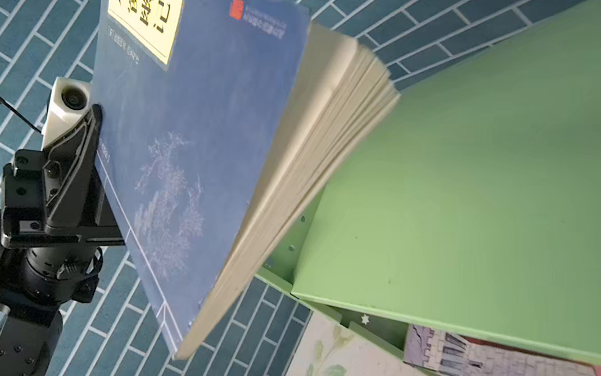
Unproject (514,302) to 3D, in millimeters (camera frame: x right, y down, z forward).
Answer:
(97, 50, 199)

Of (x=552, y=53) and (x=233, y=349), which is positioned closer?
(x=552, y=53)

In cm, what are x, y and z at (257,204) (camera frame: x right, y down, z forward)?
(-1.4, 0.5, 12.1)

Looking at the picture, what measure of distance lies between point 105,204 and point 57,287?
0.113 metres

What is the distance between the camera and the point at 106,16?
0.681 ft

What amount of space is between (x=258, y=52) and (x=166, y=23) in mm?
71

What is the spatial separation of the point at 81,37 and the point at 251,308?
593 mm

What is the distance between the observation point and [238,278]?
13.2cm

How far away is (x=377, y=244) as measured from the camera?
285 mm

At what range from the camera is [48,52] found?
60.9 cm

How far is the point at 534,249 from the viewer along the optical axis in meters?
0.206

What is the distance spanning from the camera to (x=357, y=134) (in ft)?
0.395

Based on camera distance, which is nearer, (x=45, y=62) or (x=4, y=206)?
(x=4, y=206)

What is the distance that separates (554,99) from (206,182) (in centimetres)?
20.6

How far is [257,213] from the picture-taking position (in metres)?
0.121

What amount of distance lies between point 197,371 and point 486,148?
674 mm

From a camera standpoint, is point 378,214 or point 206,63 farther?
point 378,214

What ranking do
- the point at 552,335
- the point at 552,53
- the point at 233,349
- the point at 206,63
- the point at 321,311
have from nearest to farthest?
the point at 206,63, the point at 552,335, the point at 552,53, the point at 321,311, the point at 233,349

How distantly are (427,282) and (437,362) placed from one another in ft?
0.591

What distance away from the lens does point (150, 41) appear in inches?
6.71

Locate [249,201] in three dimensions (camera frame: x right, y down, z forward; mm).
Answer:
(-17, 4, 119)

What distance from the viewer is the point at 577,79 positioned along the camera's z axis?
0.238 m

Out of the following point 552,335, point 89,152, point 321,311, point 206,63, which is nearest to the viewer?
point 206,63
